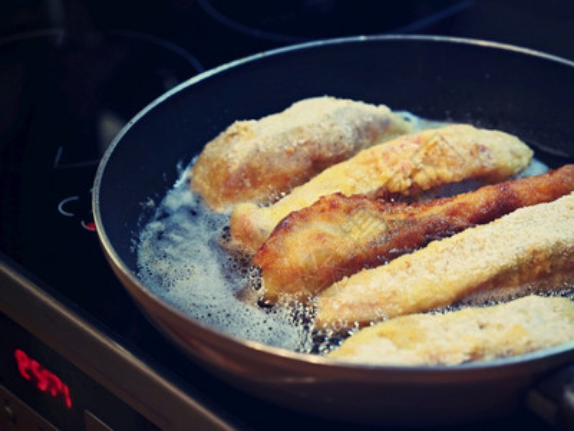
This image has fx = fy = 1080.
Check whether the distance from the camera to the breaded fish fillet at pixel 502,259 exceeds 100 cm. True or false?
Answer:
False.
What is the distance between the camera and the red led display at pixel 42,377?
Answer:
Estimated at 47.3 cm.
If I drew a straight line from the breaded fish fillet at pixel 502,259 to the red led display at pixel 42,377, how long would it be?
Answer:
Close to 20.7 cm.
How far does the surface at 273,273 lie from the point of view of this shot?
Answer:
Approximately 45.1 cm.
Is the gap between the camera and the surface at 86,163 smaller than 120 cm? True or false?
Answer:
True.
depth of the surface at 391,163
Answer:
It's about 51.7 cm away.
